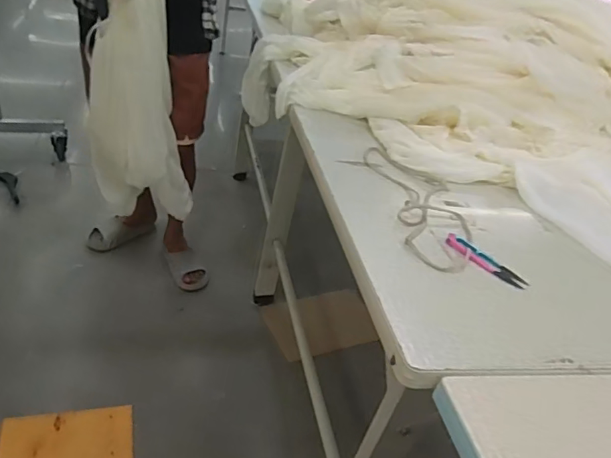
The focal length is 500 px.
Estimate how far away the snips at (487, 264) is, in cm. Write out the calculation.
Endpoints: (446, 237), (524, 288)
Real size ~ 11.6 cm
Size in pixels = sqrt((524 - 446)**2 + (288 - 237)**2) = 93 px
Depth = focal length * real size / size in pixels = 500 * 11.6 / 93 = 62.4 cm
